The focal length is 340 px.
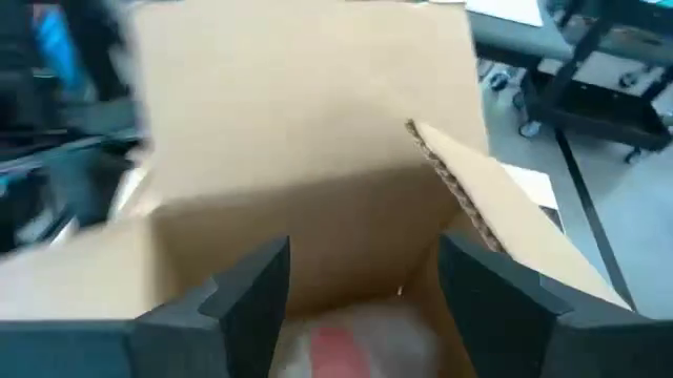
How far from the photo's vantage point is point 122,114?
0.235m

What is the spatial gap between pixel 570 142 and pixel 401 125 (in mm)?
2333

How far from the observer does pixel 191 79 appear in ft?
0.614

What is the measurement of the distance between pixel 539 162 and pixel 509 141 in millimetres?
202

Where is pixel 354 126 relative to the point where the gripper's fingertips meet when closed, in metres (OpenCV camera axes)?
(0.001, -0.056, 0.090)

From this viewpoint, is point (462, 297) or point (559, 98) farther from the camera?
point (559, 98)

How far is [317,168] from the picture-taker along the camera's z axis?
0.634ft

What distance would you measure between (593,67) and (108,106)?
3.004 meters

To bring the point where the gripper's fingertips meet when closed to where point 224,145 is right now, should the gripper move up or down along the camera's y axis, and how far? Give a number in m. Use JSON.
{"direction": "up", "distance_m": 0.043}

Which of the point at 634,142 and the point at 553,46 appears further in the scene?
the point at 634,142

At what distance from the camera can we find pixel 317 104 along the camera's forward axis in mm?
196

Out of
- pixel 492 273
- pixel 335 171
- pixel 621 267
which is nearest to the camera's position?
pixel 492 273

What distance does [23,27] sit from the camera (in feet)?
0.713

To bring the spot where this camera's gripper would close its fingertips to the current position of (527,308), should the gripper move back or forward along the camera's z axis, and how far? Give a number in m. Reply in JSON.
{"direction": "back", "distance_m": 0.045}

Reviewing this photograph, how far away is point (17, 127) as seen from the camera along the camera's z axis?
0.698 ft

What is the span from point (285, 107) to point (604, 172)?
7.641ft

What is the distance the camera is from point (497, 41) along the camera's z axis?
2.109 feet

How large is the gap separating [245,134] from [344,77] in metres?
0.067

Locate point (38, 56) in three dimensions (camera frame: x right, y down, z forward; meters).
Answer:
(-0.194, -0.088, 0.221)

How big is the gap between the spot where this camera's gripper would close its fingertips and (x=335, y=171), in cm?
9.2

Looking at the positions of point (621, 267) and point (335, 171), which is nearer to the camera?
point (335, 171)

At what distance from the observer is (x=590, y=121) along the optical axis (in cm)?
196.6

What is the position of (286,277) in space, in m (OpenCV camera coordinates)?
(-0.014, 0.024, 0.096)

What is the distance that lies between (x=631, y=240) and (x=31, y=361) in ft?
7.183

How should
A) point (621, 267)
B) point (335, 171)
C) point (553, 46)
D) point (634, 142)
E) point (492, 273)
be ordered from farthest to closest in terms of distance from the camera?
point (634, 142) → point (621, 267) → point (553, 46) → point (335, 171) → point (492, 273)

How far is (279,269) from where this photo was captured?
0.288 ft

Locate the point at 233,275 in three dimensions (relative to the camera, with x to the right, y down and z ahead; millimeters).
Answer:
(-22, 18, 72)
